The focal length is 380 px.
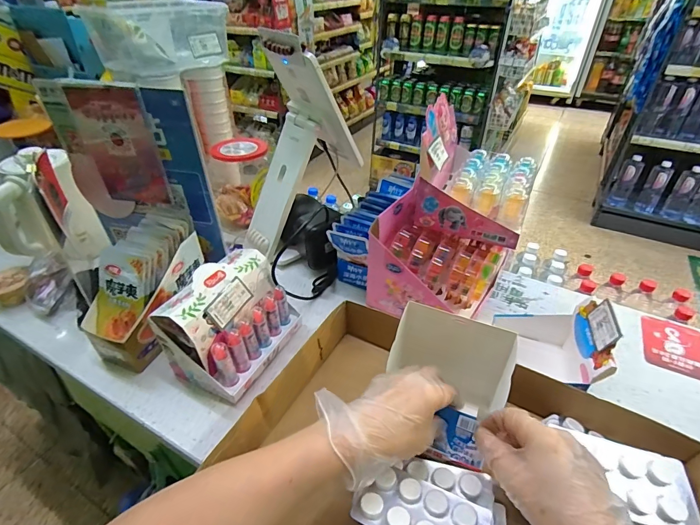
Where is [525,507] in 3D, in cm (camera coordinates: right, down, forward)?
(13.1, 18.2, 27.5)

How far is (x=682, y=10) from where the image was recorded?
5.338 ft

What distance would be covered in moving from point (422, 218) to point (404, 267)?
0.073 meters

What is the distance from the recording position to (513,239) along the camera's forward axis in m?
0.486

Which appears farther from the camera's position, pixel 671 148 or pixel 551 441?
pixel 671 148

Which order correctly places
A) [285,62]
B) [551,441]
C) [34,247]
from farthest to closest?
1. [34,247]
2. [285,62]
3. [551,441]

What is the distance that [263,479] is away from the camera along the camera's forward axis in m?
0.287

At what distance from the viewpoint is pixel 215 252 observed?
0.607 meters

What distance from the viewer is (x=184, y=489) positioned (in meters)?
0.280

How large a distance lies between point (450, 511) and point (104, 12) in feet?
2.707

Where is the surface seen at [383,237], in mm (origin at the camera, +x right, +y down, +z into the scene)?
(47, -35, 526)

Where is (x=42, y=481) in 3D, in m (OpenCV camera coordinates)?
(-0.922, 0.658, 1.137)

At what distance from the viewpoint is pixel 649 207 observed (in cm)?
203.4

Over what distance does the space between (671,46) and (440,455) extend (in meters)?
2.228

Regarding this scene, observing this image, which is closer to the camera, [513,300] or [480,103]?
[513,300]

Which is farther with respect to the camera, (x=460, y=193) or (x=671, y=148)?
(x=671, y=148)

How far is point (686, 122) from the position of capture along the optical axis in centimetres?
181.3

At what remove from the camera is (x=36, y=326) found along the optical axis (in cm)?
57.2

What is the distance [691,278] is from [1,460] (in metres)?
2.882

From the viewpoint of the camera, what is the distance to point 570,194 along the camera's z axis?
253.0cm

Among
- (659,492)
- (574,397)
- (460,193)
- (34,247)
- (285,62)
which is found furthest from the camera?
(34,247)

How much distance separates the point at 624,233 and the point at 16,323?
2671mm

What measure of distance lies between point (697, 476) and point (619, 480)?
0.075m
